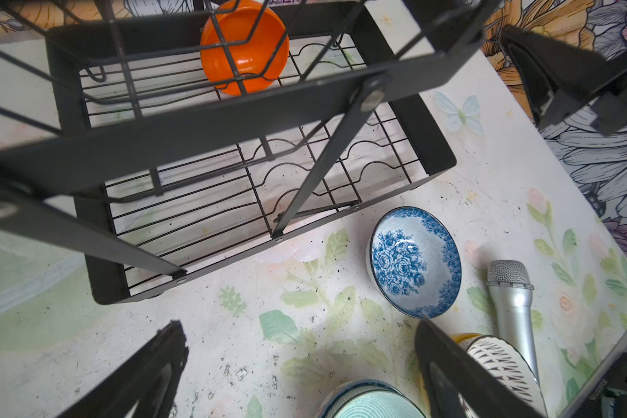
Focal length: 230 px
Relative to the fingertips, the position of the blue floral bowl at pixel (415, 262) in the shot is higher.
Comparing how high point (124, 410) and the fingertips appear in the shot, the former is lower.
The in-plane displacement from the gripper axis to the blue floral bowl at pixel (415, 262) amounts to 15.8 centimetres right and 12.4 centimetres down.
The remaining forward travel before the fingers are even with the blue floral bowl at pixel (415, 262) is 18.6 centimetres.
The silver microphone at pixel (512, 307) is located 35.7 centimetres from the end effector's fingertips.
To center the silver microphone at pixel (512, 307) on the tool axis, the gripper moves 27.9 centimetres right and 16.5 centimetres down.
